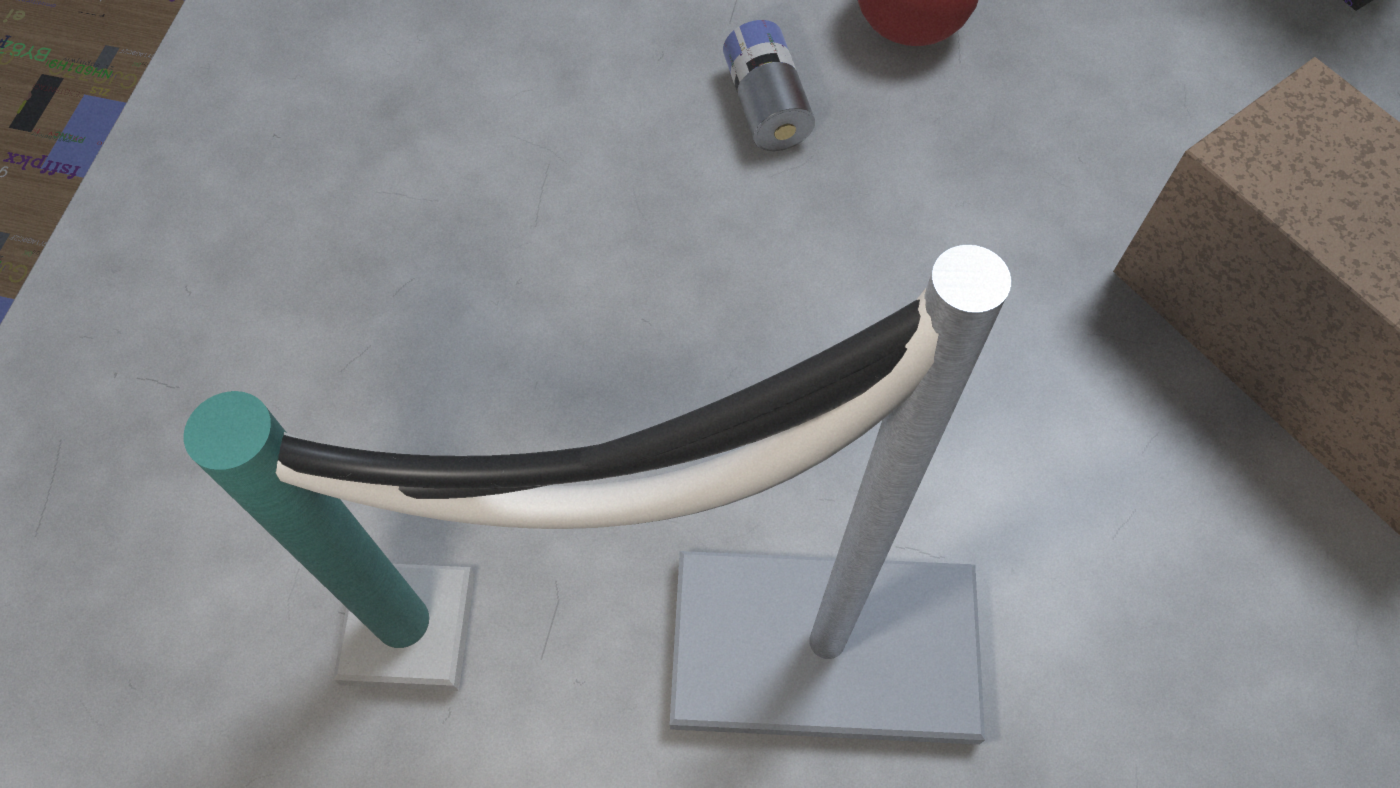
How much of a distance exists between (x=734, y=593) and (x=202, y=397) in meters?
0.269

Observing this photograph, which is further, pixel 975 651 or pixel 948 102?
pixel 948 102

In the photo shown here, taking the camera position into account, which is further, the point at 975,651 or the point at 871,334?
the point at 975,651

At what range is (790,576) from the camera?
49.3 centimetres

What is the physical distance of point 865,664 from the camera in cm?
47.7

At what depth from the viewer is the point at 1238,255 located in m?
0.498

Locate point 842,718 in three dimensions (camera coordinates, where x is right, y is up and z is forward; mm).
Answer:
(58, -131, 468)

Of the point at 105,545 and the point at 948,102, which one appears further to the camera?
the point at 948,102

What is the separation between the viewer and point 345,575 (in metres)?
0.392

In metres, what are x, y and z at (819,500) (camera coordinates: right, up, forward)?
(0.054, -0.048, 0.524)

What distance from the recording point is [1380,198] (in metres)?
0.477

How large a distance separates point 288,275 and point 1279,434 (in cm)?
48.2

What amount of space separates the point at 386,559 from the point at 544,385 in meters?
0.148

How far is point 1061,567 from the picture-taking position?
20.09 inches

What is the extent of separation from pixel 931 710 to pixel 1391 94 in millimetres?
431

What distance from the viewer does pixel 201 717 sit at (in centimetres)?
48.3

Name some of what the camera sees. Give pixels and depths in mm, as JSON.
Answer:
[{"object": "battery", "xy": [768, 86], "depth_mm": 587}]

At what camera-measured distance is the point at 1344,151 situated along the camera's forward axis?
0.487 metres
